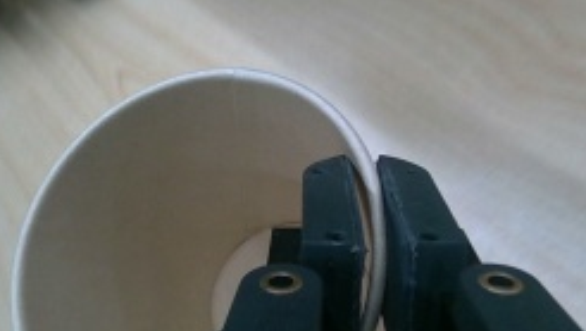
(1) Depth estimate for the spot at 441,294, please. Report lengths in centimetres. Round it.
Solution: 8
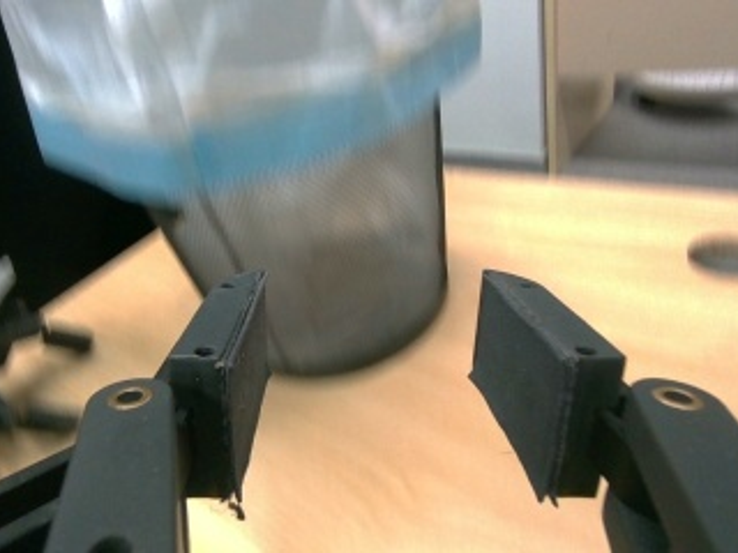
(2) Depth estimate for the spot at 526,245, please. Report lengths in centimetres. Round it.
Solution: 43
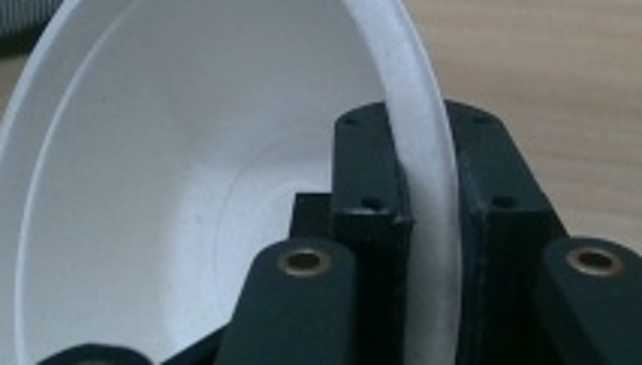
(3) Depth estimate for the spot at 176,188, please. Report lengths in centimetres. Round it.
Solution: 21
